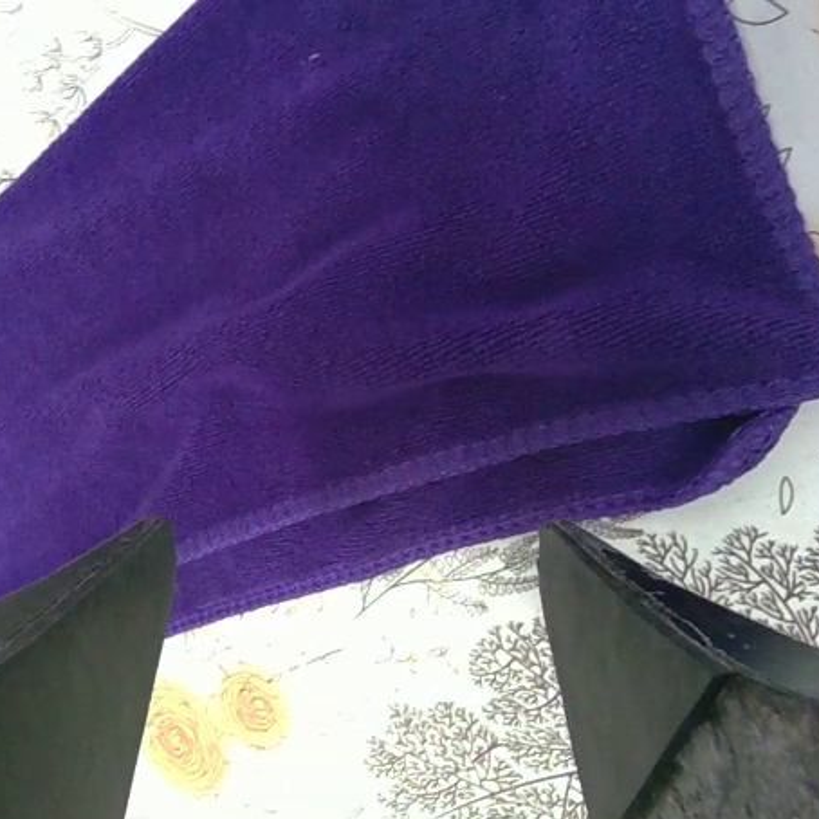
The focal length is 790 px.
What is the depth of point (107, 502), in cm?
25.1
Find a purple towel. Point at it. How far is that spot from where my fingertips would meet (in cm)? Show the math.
Where the fingertips would meet: pixel (354, 533), depth ~ 14.9 cm
Purple towel: pixel (386, 305), depth ~ 18.1 cm
Forward = object depth - fingertip depth = 18.1 - 14.9 = 3.2 cm
Right of the fingertips ~ 0.7 cm
Down from the fingertips ~ -4.9 cm
Total distance = sqrt(forward**2 + right**2 + down**2) = sqrt(3.2**2 + 0.7**2 + (-4.9)**2) = 5.9 cm
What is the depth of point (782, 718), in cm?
6.4
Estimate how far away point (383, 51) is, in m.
0.169
